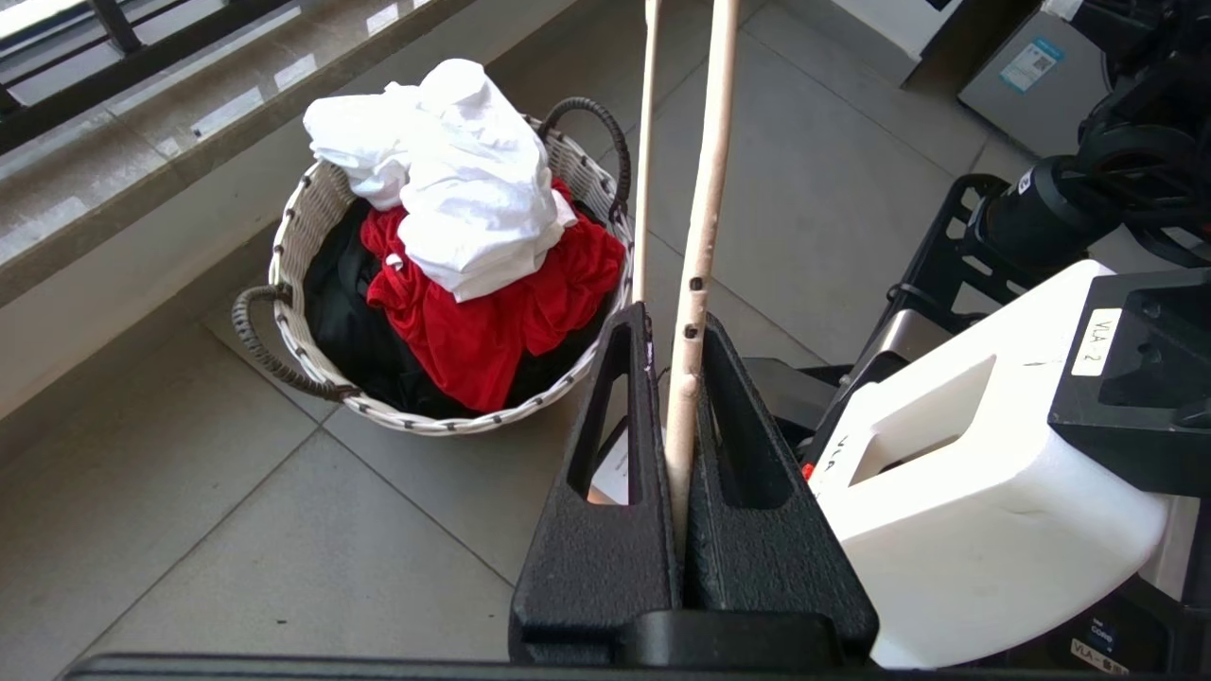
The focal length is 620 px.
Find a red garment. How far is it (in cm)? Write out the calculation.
Pixel: (468, 337)
Edge pixels: (383, 309), (595, 312)
Span in the image = √((595 - 383)² + (312 - 309)²) = 212 px
Actual span ≈ 22.1 cm
Depth = focal length × actual span / span in the image = 620 × 22.1 / 212 = 64.6 cm
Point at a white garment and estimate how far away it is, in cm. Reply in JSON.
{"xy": [435, 148], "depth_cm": 56.8}
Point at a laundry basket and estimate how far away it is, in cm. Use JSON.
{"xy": [322, 200], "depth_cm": 68.7}
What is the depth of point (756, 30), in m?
1.462
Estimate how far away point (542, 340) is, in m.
0.658
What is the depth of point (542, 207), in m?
0.591
